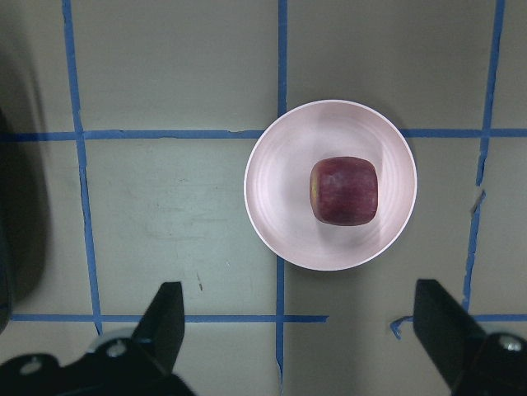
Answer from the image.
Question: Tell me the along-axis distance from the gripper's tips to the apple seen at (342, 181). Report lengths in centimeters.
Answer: roughly 23.5 centimeters

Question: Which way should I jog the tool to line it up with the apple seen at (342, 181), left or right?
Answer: right

